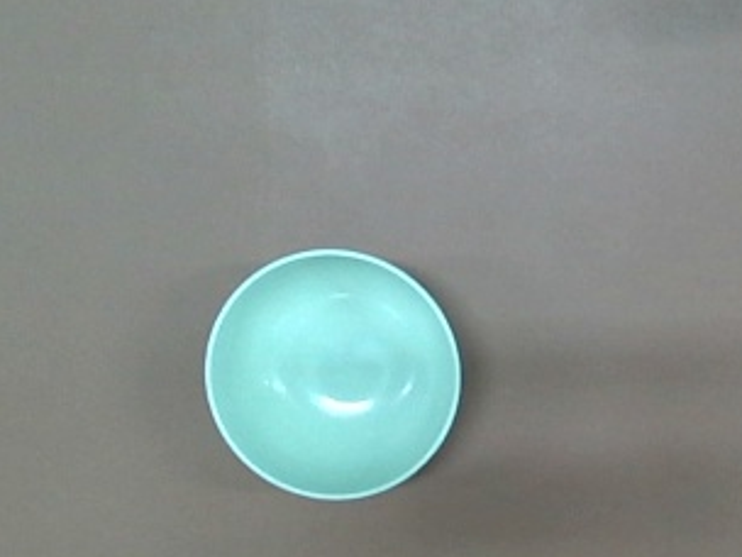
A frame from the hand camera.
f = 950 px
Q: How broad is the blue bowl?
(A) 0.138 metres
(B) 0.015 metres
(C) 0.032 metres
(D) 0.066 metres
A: (A)
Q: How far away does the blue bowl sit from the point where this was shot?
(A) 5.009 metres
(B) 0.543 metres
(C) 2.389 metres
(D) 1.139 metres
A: (B)
